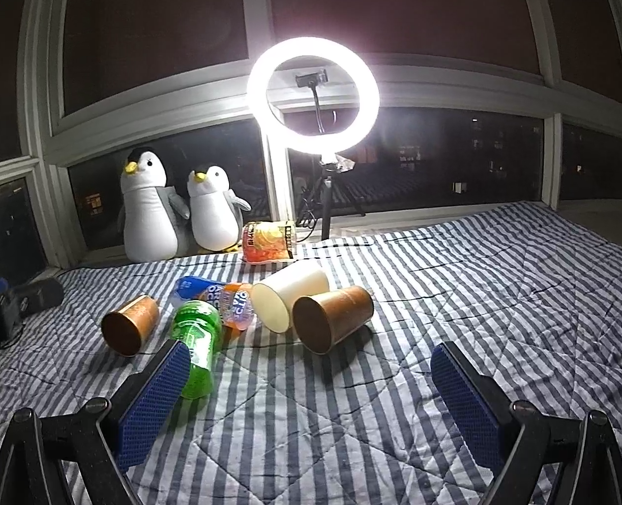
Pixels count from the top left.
Tell me which of the point at 453,375 and the point at 172,42 sits nearer to the lens.
point at 453,375
Roughly how far is the green bottle at 197,345 from the point at 388,395 in the actual scene? I need it in m. Digits only.
0.202
How far is the cream cup from me, looking through this camera? I need it in m. Digits only.
0.365
How far is the striped quilt at 308,446 from me, looking through this camera? I need it in m. Digits only.
0.225
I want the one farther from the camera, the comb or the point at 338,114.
Comb not visible
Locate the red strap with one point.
Red strap not visible
